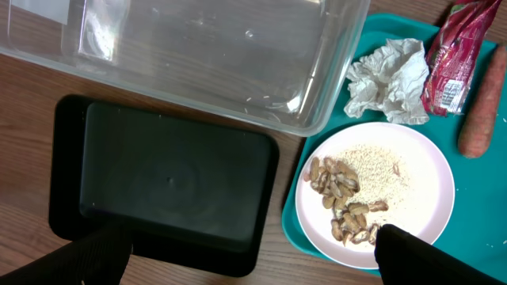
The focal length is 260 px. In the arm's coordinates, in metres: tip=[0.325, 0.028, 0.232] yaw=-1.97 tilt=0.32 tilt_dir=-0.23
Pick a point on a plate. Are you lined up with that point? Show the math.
Plate: pixel (384, 134)
Spot straight below the gripper: (263, 144)
Gap right in the picture ≈ 0.143 m
Gap up in the picture ≈ 0.017 m
Picture right, in the arm's axes = (cos(yaw), sin(yaw)) = (cos(-1.97), sin(-1.97)) = (-0.389, -0.921)
Picture up, in the arm's axes = (-sin(yaw), cos(yaw)) = (0.921, -0.389)
Move = gap right · picture right + gap up · picture up = 0.143 · (-0.389, -0.921) + 0.017 · (0.921, -0.389) = (-0.040, -0.138) m
Target = tip + move = (0.325, 0.028) + (-0.040, -0.138) = (0.285, -0.110) m
Distance to move = √((-0.040)² + (-0.138)²) = 0.144 m
Lined up (within 0.02 m)? 0.144 ≥ 0.02, so no
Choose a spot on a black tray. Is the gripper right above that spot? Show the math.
Black tray: pixel (127, 181)
Spot straight below the gripper: (263, 144)
Gap right in the picture ≈ -0.185 m
Gap up in the picture ≈ -0.055 m
Picture right, in the arm's axes = (cos(yaw), sin(yaw)) = (cos(-1.97), sin(-1.97)) = (-0.389, -0.921)
Picture up, in the arm's axes = (-sin(yaw), cos(yaw)) = (0.921, -0.389)
Move = gap right · picture right + gap up · picture up = -0.185 · (-0.389, -0.921) + (-0.055) · (0.921, -0.389) = (0.021, 0.192) m
Target = tip + move = (0.325, 0.028) + (0.021, 0.192) = (0.346, 0.220) m
Distance to move = √(0.021² + 0.192²) = 0.193 m
Lined up (within 0.02 m)? 0.193 ≥ 0.02, so no
